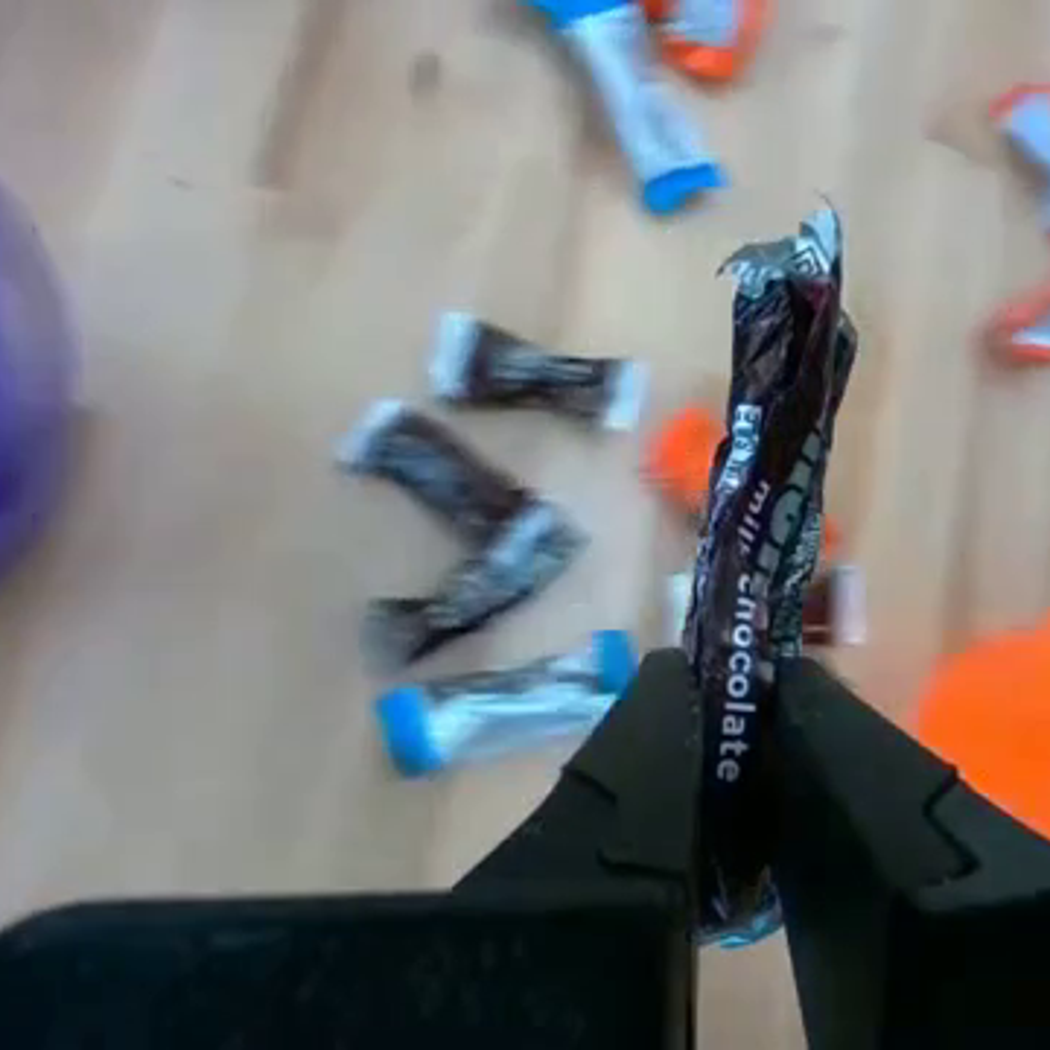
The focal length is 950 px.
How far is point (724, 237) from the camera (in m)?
0.394
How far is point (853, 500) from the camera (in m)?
0.396
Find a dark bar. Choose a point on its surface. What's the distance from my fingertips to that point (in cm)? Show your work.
Where the fingertips would meet: at (735, 699), depth ≈ 11.0 cm
Dark bar: at (768, 500), depth ≈ 9.3 cm
Ahead = object depth − fingertip depth = 9.3 − 11.0 = -1.7 cm
Right of the fingertips ≈ 0.2 cm
Down from the fingertips ≈ -2.2 cm
Total distance = √(ahead² + right² + down²) = √((-1.7)² + 0.2² + (-2.2)²) = 2.8 cm
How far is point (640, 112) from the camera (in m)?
0.370
